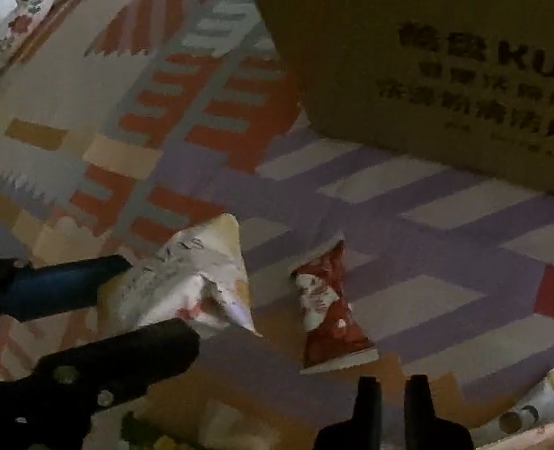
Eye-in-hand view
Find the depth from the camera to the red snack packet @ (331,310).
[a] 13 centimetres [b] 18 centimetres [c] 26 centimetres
[b]
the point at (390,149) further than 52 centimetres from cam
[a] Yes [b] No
[b]
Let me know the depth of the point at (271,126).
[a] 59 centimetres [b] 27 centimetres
[b]
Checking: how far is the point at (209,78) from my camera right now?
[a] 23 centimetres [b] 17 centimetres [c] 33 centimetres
[c]
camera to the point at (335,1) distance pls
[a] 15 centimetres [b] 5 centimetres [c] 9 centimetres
[a]
